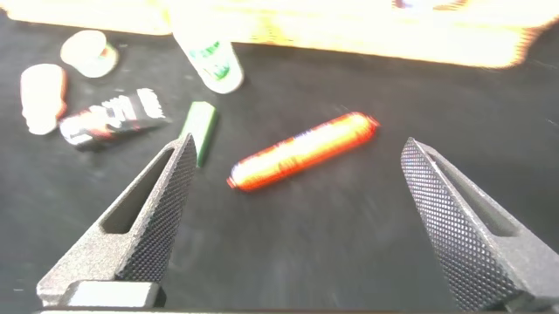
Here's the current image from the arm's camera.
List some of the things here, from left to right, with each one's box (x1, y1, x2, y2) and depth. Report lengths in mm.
yellow basket: [0, 0, 559, 68], 293 mm
small white cup: [60, 31, 119, 78], 433 mm
white bottle: [169, 1, 244, 94], 333 mm
green block: [179, 101, 217, 167], 367 mm
orange bottle: [227, 113, 380, 191], 317 mm

